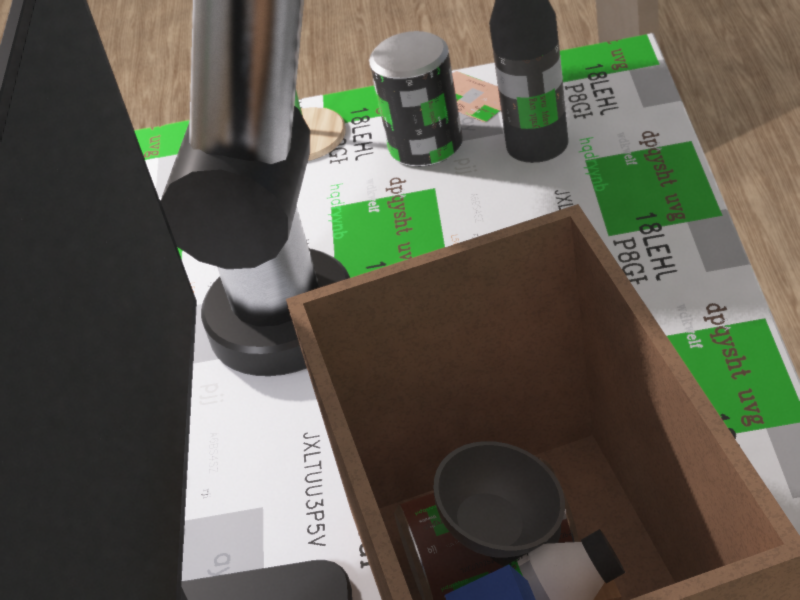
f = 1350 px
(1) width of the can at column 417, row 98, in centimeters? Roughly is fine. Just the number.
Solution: 7
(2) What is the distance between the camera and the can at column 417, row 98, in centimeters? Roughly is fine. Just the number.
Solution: 124
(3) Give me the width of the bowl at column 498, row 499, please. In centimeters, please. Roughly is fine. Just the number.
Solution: 8
